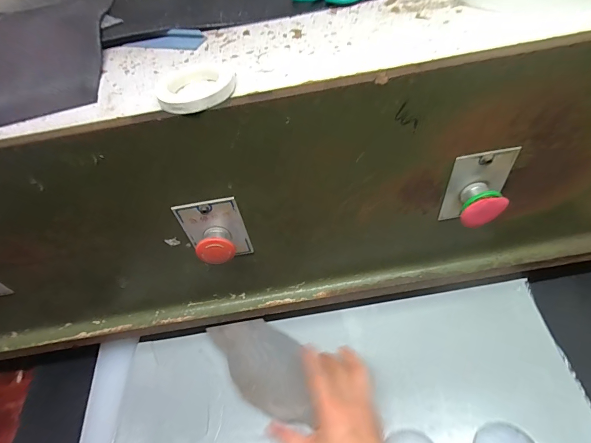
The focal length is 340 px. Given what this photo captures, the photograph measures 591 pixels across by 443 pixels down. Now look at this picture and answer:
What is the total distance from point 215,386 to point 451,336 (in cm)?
31.5

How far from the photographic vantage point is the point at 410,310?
1.580 feet

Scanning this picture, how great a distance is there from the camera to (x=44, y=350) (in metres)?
0.461

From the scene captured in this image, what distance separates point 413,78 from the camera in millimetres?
256

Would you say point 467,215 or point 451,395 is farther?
point 451,395

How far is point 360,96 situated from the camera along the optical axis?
260 millimetres

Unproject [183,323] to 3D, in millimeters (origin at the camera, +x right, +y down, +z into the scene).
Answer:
(-149, 136, 456)

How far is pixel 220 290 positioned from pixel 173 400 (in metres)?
0.154

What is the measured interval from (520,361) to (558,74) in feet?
1.087

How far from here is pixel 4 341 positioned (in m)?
0.454

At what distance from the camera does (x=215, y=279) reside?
0.431 metres

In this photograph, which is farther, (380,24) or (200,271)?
(200,271)

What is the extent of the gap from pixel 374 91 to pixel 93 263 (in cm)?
33.3

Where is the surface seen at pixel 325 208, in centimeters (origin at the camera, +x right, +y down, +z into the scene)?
(3.0, -1.4, 34.8)

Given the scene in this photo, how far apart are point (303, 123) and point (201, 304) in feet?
0.969

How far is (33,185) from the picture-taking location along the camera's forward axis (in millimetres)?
281

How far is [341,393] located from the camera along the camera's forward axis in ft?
1.165

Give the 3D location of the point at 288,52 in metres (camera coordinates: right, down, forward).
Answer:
(-0.006, -0.148, 0.300)

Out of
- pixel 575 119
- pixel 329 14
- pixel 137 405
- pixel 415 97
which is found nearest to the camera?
pixel 415 97

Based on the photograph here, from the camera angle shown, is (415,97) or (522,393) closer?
(415,97)

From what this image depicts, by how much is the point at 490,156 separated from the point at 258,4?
293mm

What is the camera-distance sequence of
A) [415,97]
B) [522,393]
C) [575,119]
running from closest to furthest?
[415,97]
[575,119]
[522,393]

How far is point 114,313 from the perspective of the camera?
0.463 m
